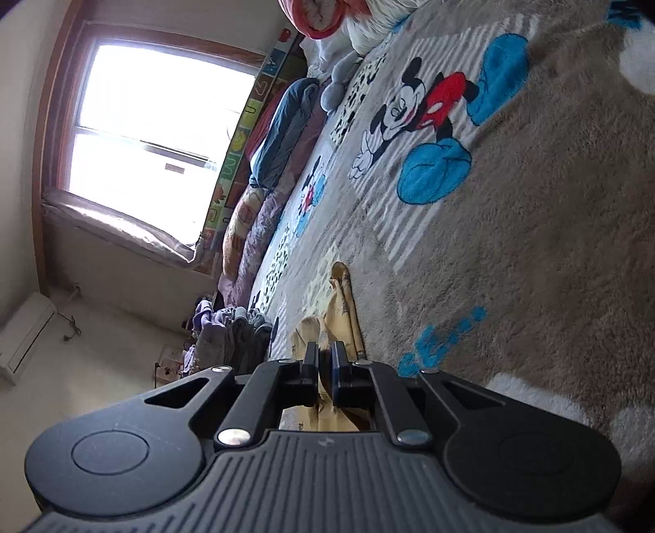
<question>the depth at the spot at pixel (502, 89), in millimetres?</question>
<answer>Its depth is about 182 mm.</answer>
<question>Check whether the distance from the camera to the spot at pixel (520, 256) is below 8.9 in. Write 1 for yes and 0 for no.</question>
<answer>1</answer>
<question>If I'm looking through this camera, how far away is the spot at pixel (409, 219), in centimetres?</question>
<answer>28.3 cm or so.</answer>
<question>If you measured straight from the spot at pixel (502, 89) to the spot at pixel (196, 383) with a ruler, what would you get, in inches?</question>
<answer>Best guess: 11.0 in.</answer>
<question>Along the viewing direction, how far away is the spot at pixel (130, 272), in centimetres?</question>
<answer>The camera is 204.8 cm from the spot at pixel (130, 272).</answer>
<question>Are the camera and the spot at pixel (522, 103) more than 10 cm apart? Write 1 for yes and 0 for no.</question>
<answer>1</answer>
